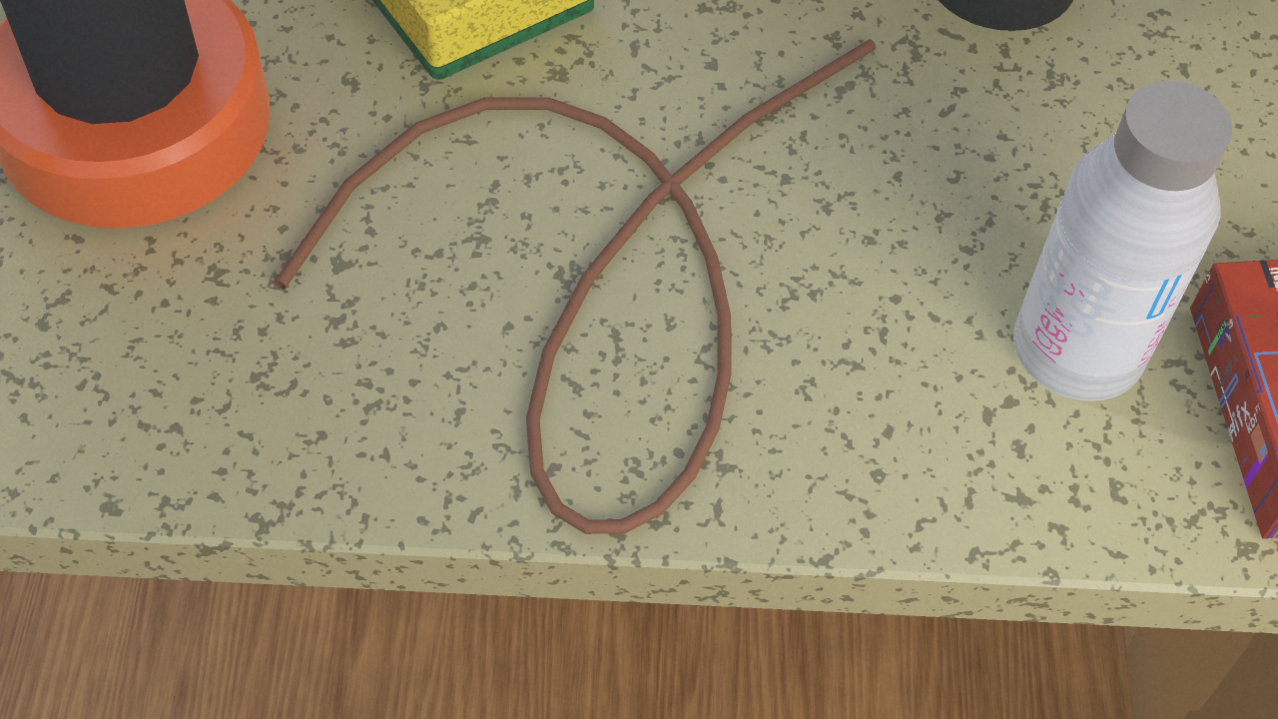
- distance the bottle at (1124, 244) to pixel (1207, 160): 36 millimeters.
- 3D dist pixel (1068, 160) to pixel (625, 423): 197 millimeters.
- camera-to-bottle at (1124, 244) distance: 514 millimeters.
- pixel (1068, 160) depth value: 637 millimeters.
- farther one between pixel (1207, 160) and pixel (62, 623): Pixel (62, 623).
- point-to-point distance pixel (250, 9)–pixel (194, 620): 756 millimeters.
